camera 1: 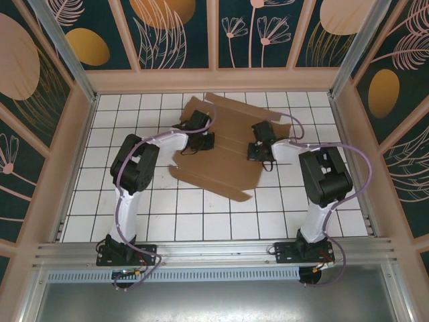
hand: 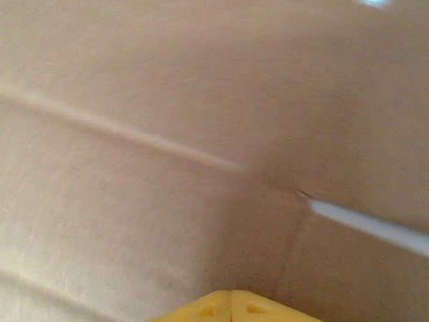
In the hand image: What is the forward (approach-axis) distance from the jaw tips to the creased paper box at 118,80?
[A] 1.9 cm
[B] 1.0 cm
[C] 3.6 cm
C
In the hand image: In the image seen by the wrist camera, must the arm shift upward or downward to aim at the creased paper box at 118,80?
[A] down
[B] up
B
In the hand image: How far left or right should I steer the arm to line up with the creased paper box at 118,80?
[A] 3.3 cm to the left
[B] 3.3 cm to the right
A
